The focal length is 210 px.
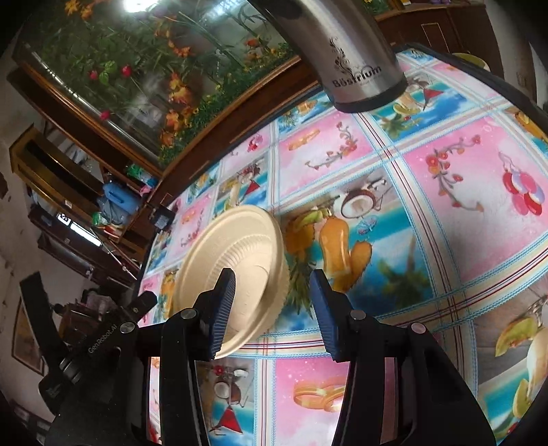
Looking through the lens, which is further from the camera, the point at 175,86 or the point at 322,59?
the point at 175,86

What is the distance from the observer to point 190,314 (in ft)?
0.26

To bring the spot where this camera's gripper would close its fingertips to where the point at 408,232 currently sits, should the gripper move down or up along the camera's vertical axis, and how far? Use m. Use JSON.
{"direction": "up", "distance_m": 0.030}

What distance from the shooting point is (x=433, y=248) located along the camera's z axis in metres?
0.11

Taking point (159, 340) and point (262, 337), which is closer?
point (159, 340)

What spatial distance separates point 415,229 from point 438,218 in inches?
0.79

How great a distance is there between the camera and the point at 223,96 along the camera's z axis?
974 mm

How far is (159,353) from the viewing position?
2.56 inches

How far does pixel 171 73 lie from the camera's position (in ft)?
2.69

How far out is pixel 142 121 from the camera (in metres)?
1.04

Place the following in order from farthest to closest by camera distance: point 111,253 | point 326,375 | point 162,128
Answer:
point 111,253 → point 162,128 → point 326,375

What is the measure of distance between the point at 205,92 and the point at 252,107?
0.29m

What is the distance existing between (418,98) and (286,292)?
0.867 feet

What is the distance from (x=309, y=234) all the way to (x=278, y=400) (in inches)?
5.84

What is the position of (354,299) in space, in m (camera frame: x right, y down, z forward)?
(0.059, 0.053, 0.134)

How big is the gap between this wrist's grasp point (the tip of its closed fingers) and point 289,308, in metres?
0.05

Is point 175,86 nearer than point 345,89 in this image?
No

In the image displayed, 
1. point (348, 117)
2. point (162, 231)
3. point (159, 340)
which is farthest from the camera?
point (162, 231)

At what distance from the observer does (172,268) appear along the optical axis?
0.36 m

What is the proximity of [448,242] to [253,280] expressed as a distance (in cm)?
17.8

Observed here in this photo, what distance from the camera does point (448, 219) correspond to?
0.362 ft

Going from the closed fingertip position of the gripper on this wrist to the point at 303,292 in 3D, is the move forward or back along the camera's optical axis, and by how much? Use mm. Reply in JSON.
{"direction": "forward", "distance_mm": 35}

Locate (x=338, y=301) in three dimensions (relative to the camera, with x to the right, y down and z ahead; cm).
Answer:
(3.1, 3.5, 8.9)

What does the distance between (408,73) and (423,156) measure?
19.1 cm

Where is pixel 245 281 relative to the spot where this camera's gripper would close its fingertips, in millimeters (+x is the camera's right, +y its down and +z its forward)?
(-29, 23, 86)

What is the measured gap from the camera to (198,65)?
0.81m

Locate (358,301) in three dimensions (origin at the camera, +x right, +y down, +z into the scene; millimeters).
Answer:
(61, 53, 131)
